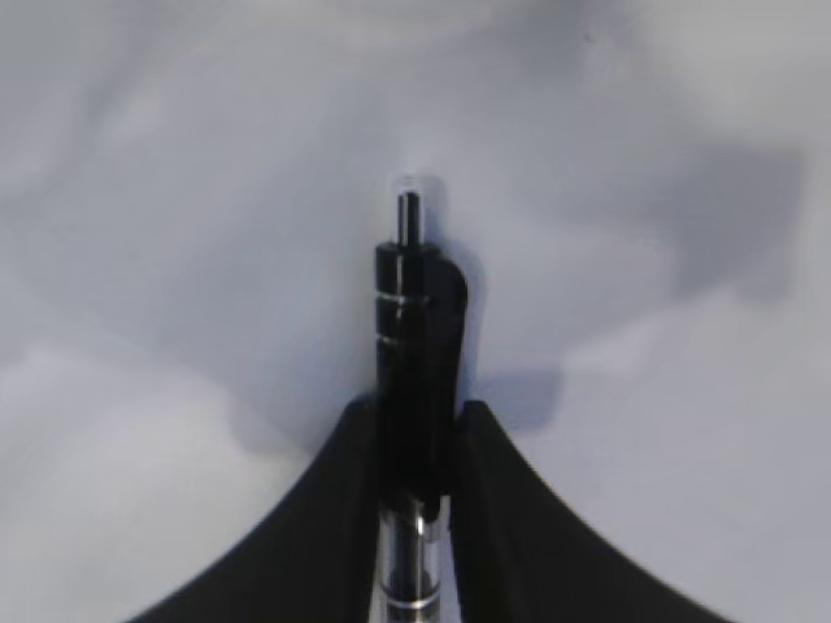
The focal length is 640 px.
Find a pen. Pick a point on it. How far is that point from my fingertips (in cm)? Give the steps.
Where the fingertips would meet: pixel (411, 419), depth ≈ 12.1 cm
Pen: pixel (420, 286), depth ≈ 10.5 cm
Forward = object depth − fingertip depth = 10.5 − 12.1 = -1.6 cm
Right of the fingertips ≈ 0.1 cm
Down from the fingertips ≈ -2.5 cm
Straight-line distance = √(forward² + right² + down²) = √((-1.6)² + 0.1² + (-2.5)²) = 3.0 cm
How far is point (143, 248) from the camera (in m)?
0.112
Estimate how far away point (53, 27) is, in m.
0.103
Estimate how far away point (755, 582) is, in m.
0.140
